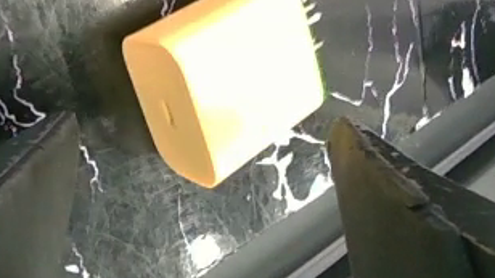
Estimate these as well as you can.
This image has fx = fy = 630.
<question>Let me know whether the yellow plug at column 227, row 76 exceeds 8.3 cm in width.</question>
<answer>nope</answer>
<question>Quick one: depth of the yellow plug at column 227, row 76?</question>
<answer>15.5 cm</answer>
